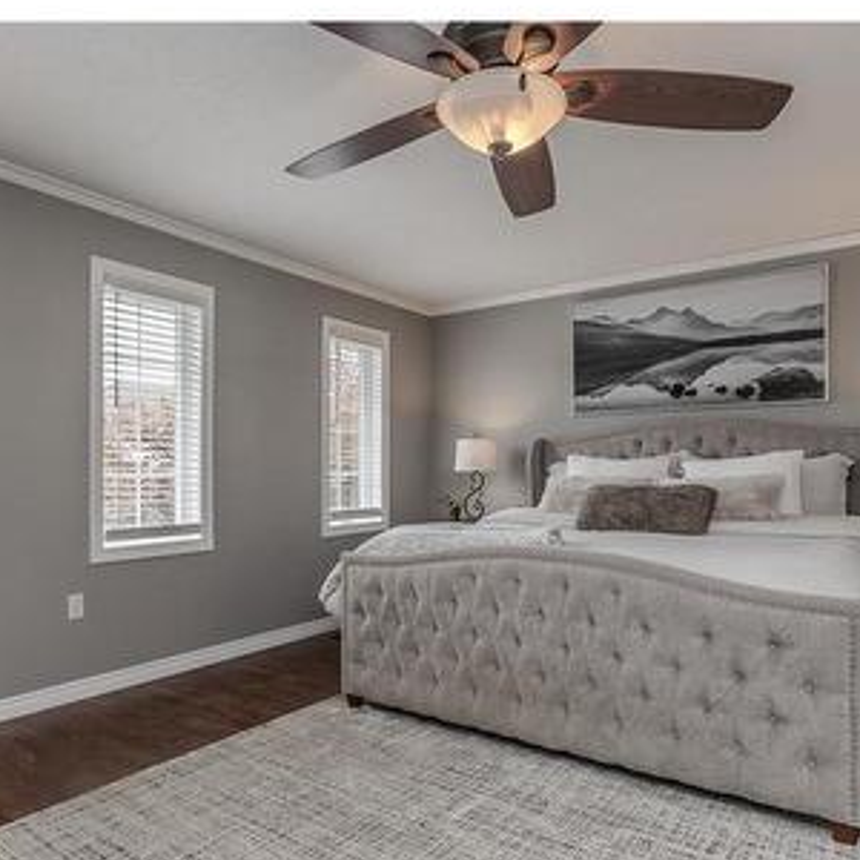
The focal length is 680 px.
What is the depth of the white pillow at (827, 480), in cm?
370.1
